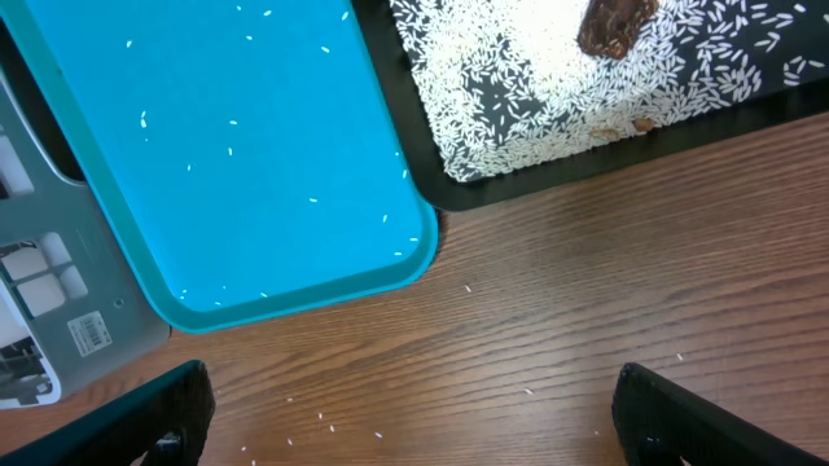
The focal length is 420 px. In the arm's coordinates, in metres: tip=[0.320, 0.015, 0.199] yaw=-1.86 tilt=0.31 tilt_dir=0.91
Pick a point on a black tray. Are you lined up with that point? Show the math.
Black tray: at (798, 102)
Spot straight below the gripper: (497, 197)
Error right in the picture ≈ 0.146 m
Error up in the picture ≈ 0.058 m
Picture right, in the arm's axes = (cos(yaw), sin(yaw)) = (cos(-1.86), sin(-1.86)) = (-0.285, -0.958)
Picture up, in the arm's axes = (-sin(yaw), cos(yaw)) = (0.958, -0.285)
Move = error right × picture right + error up × picture up = 0.146 × (-0.285, -0.958) + 0.058 × (0.958, -0.285) = (0.014, -0.156) m
Target = tip + move = (0.320, 0.015) + (0.014, -0.156) = (0.334, -0.141) m
Length of the move = √(0.014² + (-0.156)²) = 0.157 m
Lined up (within 0.02 m)? 0.157 ≥ 0.02, so no
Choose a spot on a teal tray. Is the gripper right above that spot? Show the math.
Teal tray: at (214, 97)
Spot straight below the gripper: (497, 197)
Error right in the picture ≈ -0.221 m
Error up in the picture ≈ 0.059 m
Picture right, in the arm's axes = (cos(yaw), sin(yaw)) = (cos(-1.86), sin(-1.86)) = (-0.285, -0.958)
Picture up, in the arm's axes = (-sin(yaw), cos(yaw)) = (0.958, -0.285)
Move = error right × picture right + error up × picture up = -0.221 × (-0.285, -0.958) + 0.059 × (0.958, -0.285) = (0.120, 0.195) m
Target = tip + move = (0.320, 0.015) + (0.120, 0.195) = (0.440, 0.210) m
Length of the move = √(0.120² + 0.195²) = 0.229 m
Lined up (within 0.02 m)? 0.229 ≥ 0.02, so no
